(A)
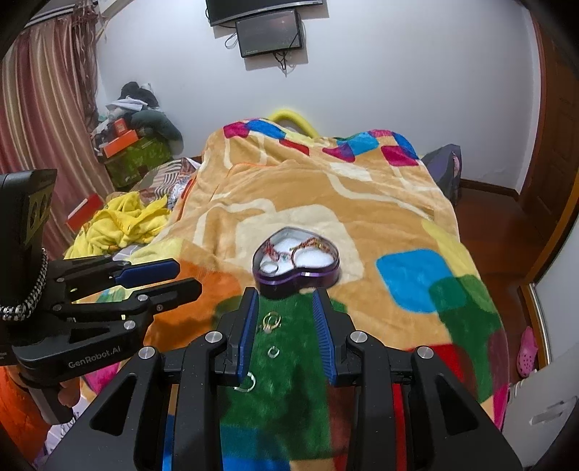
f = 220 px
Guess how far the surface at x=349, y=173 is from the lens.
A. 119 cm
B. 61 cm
B
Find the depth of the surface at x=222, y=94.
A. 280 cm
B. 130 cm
B
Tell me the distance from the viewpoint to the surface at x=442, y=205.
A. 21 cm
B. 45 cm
B
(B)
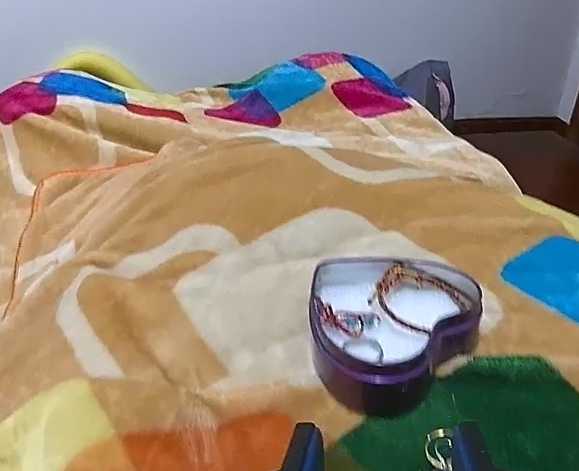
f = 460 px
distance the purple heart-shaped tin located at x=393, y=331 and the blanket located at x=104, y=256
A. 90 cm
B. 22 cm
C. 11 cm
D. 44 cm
B
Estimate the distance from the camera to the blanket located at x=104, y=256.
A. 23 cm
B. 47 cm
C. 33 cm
C
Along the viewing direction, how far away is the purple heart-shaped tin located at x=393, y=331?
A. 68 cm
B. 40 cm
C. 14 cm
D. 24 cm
D
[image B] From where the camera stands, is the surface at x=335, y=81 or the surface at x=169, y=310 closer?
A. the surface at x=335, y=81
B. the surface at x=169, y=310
B
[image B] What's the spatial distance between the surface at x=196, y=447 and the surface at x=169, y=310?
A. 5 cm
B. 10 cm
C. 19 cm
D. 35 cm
B
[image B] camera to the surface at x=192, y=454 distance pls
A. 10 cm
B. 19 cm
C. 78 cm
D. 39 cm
B
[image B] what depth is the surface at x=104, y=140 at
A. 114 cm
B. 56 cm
B
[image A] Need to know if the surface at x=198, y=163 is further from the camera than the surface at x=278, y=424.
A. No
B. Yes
B
